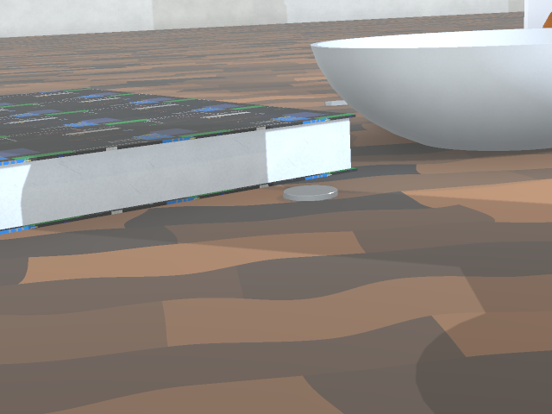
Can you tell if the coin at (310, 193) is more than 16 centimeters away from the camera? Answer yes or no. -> yes
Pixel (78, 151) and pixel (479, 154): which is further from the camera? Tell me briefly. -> Pixel (479, 154), I'd say.
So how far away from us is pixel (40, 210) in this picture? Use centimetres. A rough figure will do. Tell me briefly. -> It's roughly 29 centimeters from the lens.
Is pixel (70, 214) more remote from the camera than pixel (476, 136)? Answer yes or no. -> no
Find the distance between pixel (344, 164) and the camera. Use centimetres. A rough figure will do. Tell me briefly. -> Around 36 centimeters.
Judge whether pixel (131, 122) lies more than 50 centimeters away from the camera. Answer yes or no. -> no
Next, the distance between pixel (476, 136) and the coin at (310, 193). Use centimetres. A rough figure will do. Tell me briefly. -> Roughly 10 centimeters.
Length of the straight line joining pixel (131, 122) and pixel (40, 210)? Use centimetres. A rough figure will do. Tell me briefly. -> roughly 8 centimeters
